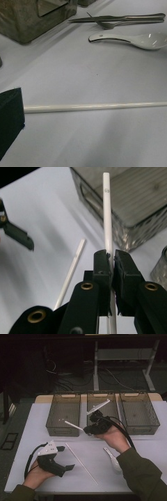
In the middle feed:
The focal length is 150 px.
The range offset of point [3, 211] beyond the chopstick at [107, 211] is 0.09 meters.
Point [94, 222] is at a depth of 0.27 meters.
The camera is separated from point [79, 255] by 0.25 meters.
